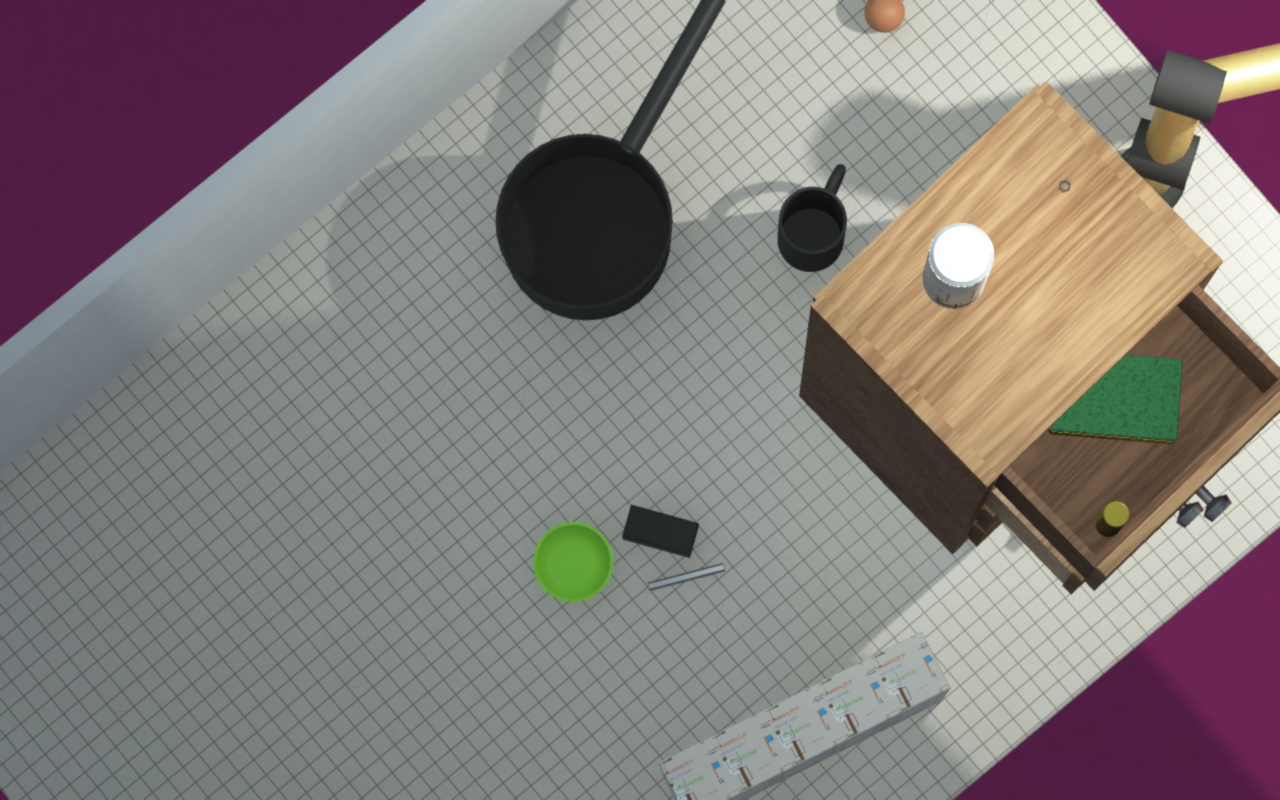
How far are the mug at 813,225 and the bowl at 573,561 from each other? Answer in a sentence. Going straight from the mug at 813,225 to the bowl at 573,561 covers 40 centimetres.
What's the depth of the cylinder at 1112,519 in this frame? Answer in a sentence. The cylinder at 1112,519 lies at roughly 406 centimetres from the camera.
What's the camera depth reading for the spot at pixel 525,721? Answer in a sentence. The camera sees the spot at pixel 525,721 at a depth of 459 centimetres.
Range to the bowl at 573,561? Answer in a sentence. The bowl at 573,561 lies at roughly 460 centimetres from the camera.
